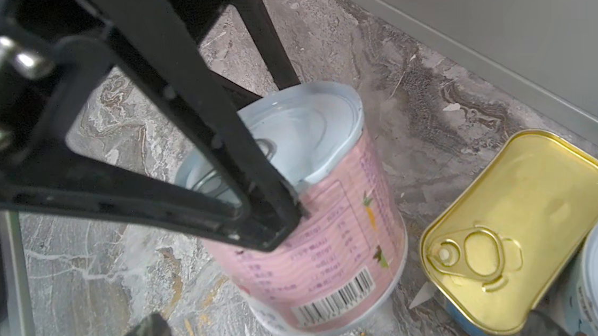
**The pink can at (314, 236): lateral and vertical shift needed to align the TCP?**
0.7 cm to the left; 1.2 cm up

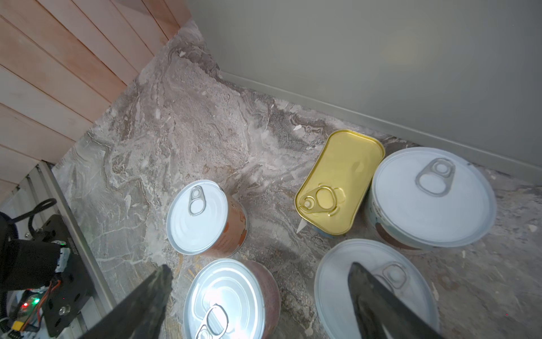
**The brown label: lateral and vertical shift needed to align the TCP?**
1.3 cm to the right; 8.7 cm down

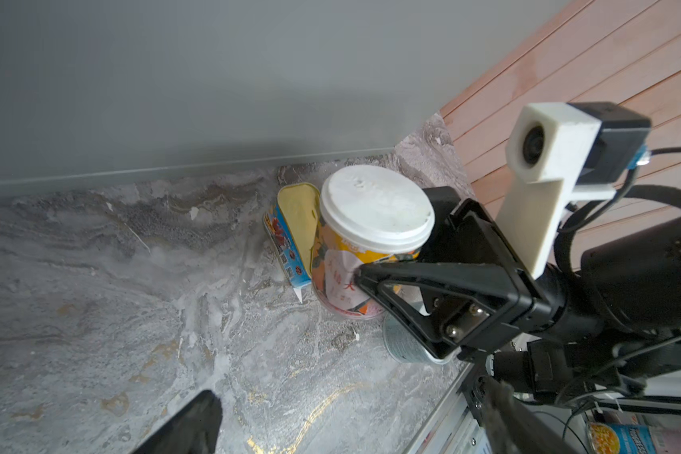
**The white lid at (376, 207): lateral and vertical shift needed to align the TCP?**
1.6 cm to the right; 4.1 cm up

